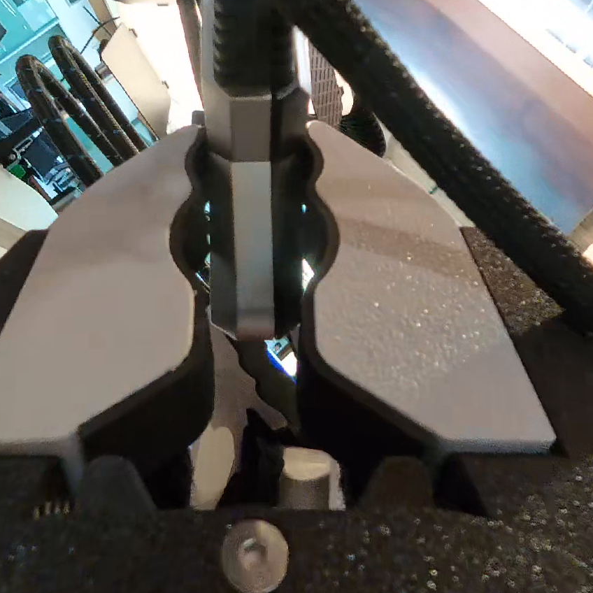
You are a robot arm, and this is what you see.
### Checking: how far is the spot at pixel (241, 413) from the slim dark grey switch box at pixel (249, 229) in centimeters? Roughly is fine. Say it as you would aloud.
thirteen centimetres

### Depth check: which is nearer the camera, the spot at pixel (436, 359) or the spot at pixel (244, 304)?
the spot at pixel (436, 359)

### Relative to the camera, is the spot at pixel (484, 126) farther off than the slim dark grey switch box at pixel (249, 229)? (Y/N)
Y

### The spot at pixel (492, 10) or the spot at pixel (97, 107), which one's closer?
the spot at pixel (97, 107)

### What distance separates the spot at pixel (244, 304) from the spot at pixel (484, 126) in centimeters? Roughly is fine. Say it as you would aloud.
two hundred forty-one centimetres

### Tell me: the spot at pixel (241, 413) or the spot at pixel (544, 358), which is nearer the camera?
the spot at pixel (544, 358)

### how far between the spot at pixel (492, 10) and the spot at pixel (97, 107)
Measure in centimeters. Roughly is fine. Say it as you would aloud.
two hundred fifty-nine centimetres

